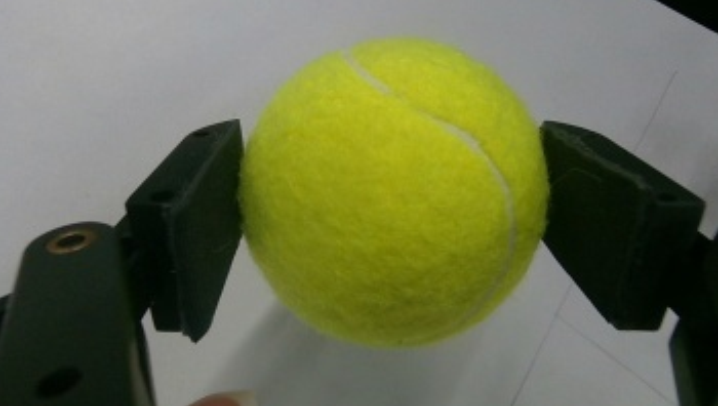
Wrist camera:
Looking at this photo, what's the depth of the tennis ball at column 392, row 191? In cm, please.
The camera depth at the tennis ball at column 392, row 191 is 8.1 centimeters.
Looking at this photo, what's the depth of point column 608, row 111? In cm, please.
The camera depth at point column 608, row 111 is 23.8 centimeters.
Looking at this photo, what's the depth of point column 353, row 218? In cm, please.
The camera depth at point column 353, row 218 is 8.3 centimeters.
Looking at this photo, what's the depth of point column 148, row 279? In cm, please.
The camera depth at point column 148, row 279 is 7.8 centimeters.
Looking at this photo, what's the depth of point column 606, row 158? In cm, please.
The camera depth at point column 606, row 158 is 8.7 centimeters.
